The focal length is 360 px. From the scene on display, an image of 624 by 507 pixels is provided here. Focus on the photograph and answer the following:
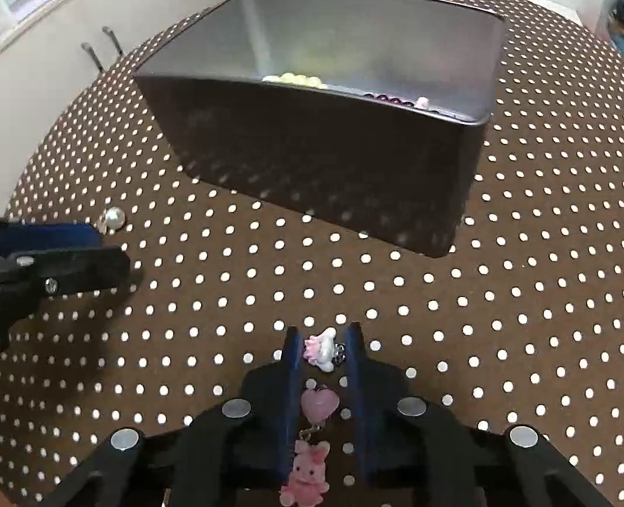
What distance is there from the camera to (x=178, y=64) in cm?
15.3

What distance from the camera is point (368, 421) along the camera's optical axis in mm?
74

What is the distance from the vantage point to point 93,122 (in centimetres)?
23.9

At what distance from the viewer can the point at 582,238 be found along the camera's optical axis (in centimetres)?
13.1

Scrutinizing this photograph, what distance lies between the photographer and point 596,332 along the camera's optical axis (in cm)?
11.0

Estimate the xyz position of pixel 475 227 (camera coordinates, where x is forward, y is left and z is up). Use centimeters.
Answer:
(14.3, -6.9, 1.1)

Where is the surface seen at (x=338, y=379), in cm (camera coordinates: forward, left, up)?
(12.1, -0.9, -4.4)

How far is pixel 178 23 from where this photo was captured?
0.32 meters

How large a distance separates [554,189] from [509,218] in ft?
0.12

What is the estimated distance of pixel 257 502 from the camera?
0.332 ft

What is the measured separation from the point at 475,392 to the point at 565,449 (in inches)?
1.73

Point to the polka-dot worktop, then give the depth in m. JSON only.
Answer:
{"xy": [562, 303], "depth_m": 0.119}

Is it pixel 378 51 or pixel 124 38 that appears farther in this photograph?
pixel 124 38

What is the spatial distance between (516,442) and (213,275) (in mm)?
127

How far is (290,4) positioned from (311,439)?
209mm

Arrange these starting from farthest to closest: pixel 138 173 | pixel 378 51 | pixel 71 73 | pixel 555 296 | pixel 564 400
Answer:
pixel 71 73 → pixel 138 173 → pixel 378 51 → pixel 555 296 → pixel 564 400

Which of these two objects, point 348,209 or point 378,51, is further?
point 378,51

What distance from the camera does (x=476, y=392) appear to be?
11.1 centimetres
